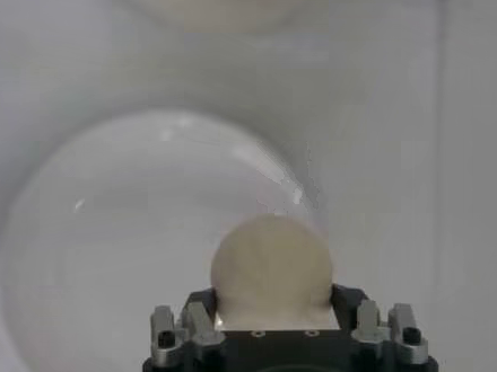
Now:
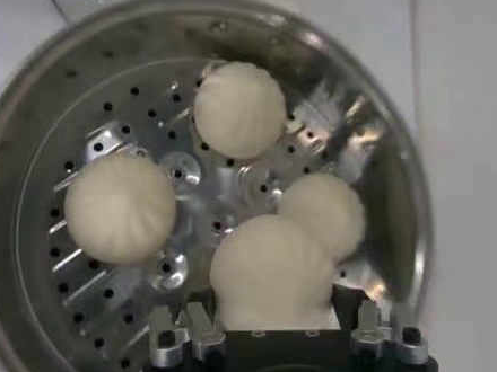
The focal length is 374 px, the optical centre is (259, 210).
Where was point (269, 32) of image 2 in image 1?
out of view
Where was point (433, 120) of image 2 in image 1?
out of view
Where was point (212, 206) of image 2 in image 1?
out of view
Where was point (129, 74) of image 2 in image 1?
out of view
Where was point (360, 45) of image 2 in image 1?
out of view
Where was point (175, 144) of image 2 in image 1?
out of view
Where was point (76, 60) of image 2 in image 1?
out of view
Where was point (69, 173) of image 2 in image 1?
out of view
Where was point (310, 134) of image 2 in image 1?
out of view
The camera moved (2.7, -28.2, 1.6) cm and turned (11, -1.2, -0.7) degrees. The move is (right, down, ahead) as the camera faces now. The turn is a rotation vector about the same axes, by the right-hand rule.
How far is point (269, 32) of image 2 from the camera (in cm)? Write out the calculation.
Same point in image 1: out of view, so can't triangulate
Depth by eye ≈ 27.5 cm
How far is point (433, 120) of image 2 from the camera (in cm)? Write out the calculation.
Same point in image 1: out of view, so can't triangulate
Depth by eye ≈ 55.0 cm
